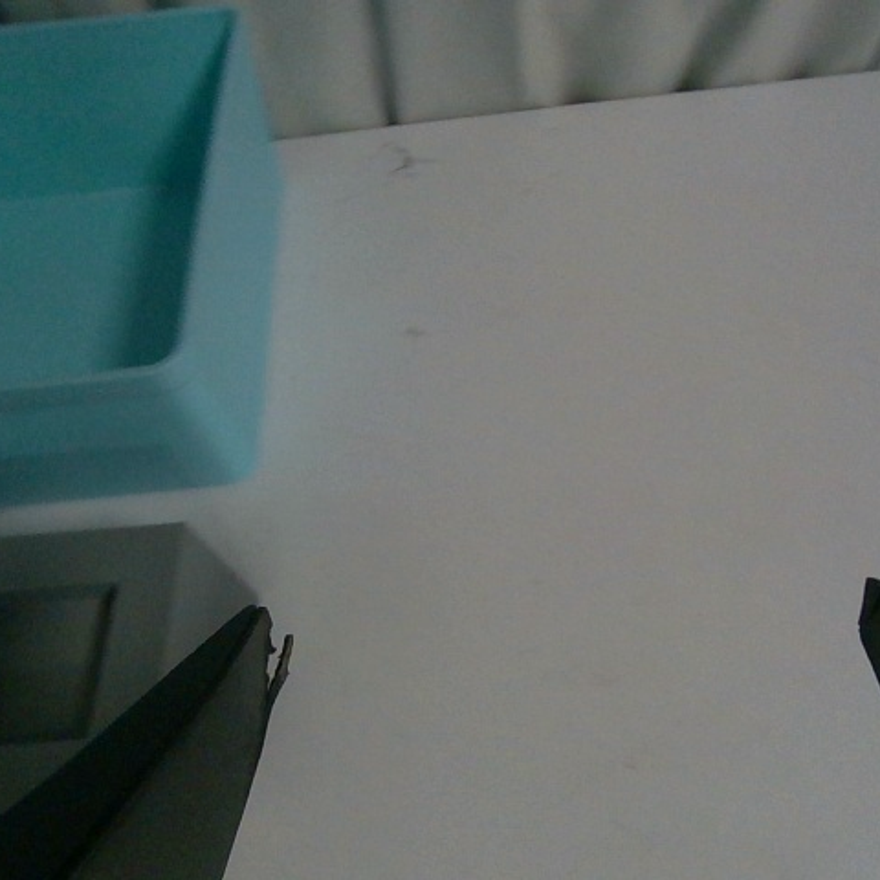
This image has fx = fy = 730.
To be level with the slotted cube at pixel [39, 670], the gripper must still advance 9.8cm.
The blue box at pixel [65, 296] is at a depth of 42.6cm.
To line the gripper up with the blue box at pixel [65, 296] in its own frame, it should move 25.2cm left and 6.6cm down.
